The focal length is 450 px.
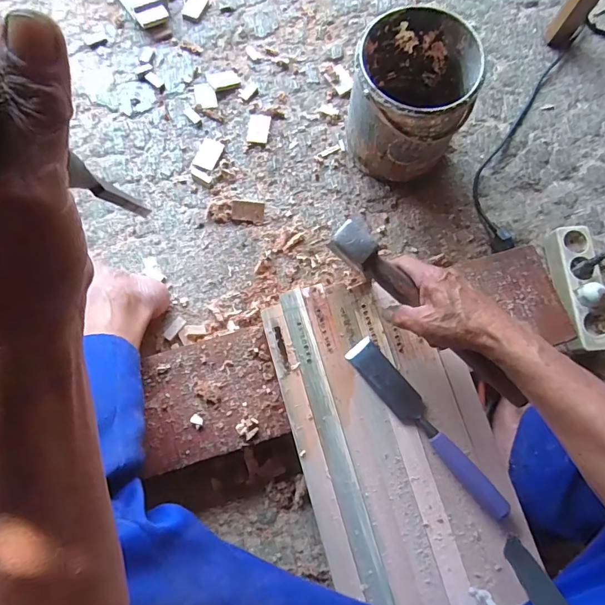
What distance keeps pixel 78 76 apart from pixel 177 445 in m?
0.686

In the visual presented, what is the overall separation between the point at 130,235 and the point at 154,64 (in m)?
0.334

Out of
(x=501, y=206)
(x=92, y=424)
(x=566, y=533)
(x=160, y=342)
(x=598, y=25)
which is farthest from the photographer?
(x=598, y=25)

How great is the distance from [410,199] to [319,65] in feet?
1.025

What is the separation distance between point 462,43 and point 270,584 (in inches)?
28.24

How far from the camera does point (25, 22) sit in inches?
5.76

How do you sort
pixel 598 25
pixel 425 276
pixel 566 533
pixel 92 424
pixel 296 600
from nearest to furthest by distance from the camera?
pixel 92 424 → pixel 296 600 → pixel 425 276 → pixel 566 533 → pixel 598 25

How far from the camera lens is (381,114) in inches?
24.25

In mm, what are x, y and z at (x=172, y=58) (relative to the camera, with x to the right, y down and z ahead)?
(-242, -453, 816)

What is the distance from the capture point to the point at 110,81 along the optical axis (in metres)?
0.802

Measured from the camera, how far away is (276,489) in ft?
2.072

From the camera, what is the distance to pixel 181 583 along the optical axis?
1.074ft

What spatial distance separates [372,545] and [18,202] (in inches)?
19.35

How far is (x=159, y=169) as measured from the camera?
0.764m

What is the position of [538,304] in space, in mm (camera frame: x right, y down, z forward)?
(341, 2, 650)

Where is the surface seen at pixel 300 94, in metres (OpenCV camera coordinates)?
(-0.004, -0.382, 0.813)

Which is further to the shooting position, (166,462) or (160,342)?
(160,342)

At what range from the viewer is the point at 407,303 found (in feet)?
1.582

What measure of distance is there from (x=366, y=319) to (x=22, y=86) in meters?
0.463

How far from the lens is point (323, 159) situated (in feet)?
2.552

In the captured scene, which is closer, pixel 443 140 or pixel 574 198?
pixel 443 140

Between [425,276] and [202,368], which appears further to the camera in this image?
[202,368]

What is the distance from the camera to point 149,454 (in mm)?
581
